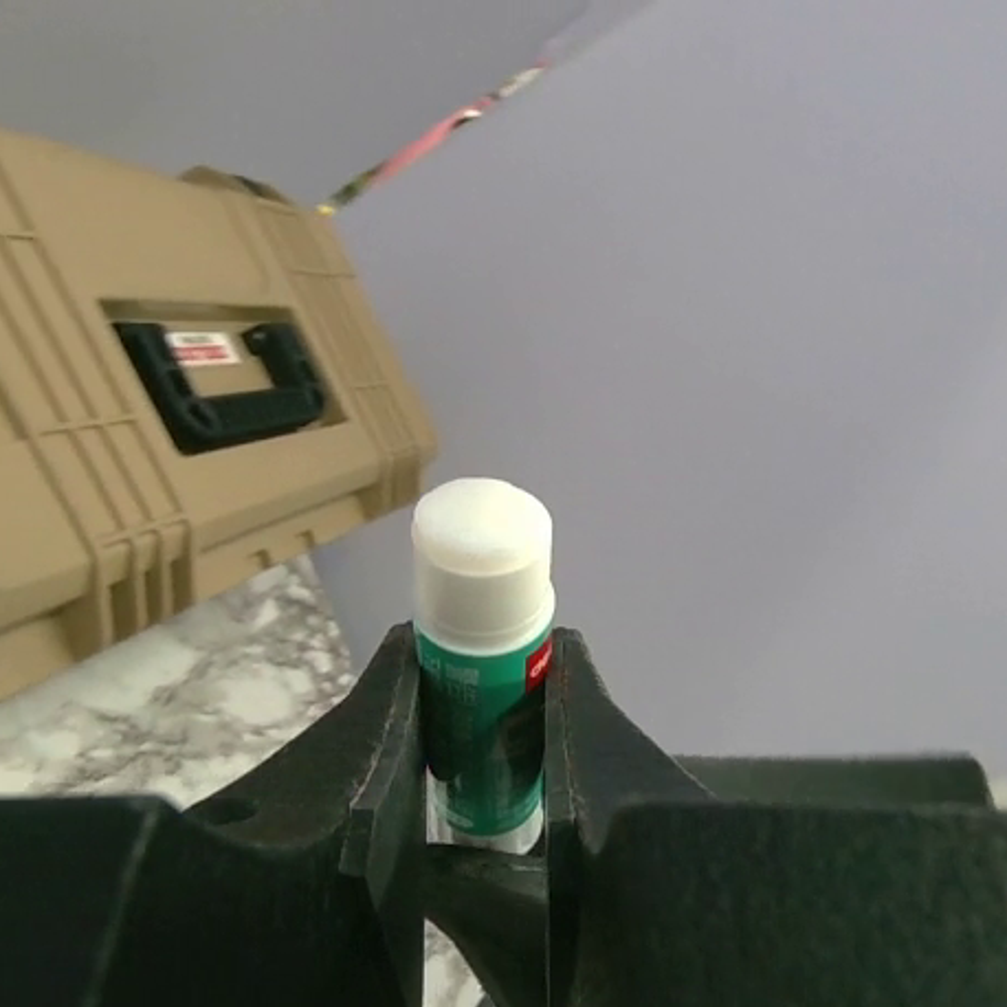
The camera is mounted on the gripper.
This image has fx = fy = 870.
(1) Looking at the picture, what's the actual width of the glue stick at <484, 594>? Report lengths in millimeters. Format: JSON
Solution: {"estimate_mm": 18}
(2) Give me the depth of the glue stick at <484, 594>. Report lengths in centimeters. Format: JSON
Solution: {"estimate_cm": 10.8}
